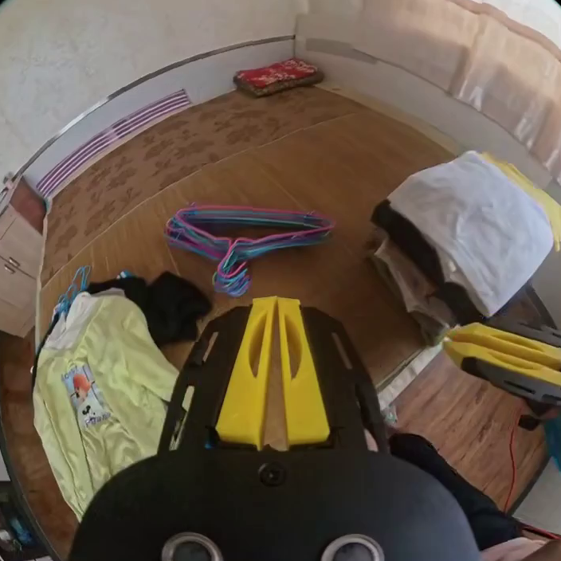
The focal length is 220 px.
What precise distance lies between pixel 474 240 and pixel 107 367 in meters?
0.832

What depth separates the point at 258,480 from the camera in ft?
0.135

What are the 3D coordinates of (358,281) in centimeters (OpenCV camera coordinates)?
(20.1, 0.1, 56.1)

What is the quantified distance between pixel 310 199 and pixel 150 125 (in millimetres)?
1384

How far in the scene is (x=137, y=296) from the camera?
0.535m

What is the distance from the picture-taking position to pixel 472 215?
11.45 inches

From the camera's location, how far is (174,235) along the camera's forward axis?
62.5 centimetres

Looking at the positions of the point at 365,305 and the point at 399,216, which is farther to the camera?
the point at 365,305

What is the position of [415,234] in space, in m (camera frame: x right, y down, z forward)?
(0.246, -0.087, 0.364)

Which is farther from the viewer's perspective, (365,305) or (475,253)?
(365,305)

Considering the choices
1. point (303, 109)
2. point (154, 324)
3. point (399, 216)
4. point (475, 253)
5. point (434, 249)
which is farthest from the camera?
point (303, 109)

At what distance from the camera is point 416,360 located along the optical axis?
455 mm

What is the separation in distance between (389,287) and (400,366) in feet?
0.661

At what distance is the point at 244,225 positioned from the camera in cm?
63.3

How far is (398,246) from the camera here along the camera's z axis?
16.58 inches

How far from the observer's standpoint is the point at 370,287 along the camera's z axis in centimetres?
55.1

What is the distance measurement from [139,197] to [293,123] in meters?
0.812

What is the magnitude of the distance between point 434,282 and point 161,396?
0.612 metres

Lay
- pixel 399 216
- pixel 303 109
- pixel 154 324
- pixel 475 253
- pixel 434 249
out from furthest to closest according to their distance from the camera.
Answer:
pixel 303 109 → pixel 154 324 → pixel 399 216 → pixel 434 249 → pixel 475 253

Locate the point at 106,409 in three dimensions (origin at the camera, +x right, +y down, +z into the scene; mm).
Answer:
(-448, 321, 408)

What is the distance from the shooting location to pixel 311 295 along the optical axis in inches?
21.78

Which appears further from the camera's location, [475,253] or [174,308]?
[174,308]

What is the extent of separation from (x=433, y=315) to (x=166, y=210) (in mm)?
898
